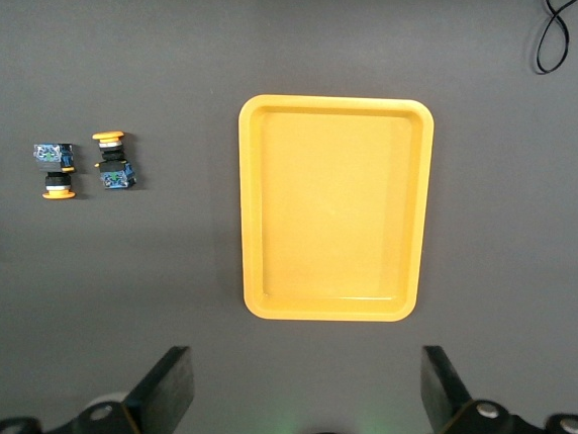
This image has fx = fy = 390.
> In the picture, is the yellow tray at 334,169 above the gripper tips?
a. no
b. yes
b.
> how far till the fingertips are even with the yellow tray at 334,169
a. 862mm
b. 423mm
b.
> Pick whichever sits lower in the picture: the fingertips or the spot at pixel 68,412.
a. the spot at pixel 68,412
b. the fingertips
a.
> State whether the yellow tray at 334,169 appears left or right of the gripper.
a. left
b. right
b.
